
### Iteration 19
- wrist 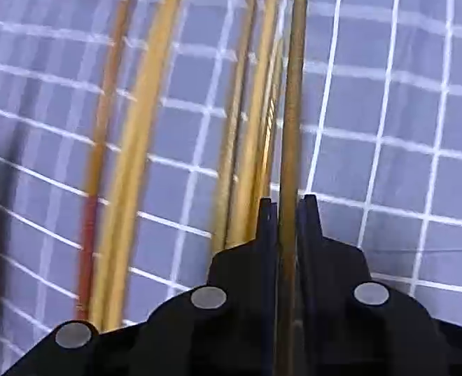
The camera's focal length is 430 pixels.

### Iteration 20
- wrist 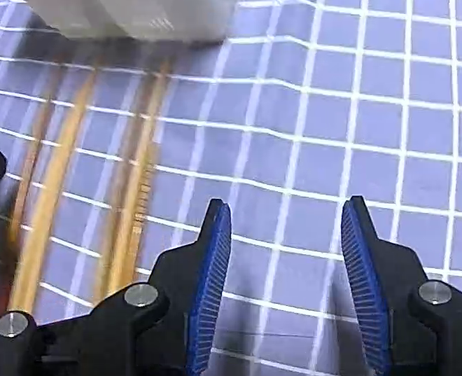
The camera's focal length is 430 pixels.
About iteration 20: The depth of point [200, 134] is 22.6 cm.
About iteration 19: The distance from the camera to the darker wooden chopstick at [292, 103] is 17.8 cm.
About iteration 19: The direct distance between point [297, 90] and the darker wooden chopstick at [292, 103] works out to 0.6 cm.
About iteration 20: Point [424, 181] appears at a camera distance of 18.8 cm.
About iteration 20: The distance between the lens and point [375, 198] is 19.2 cm.
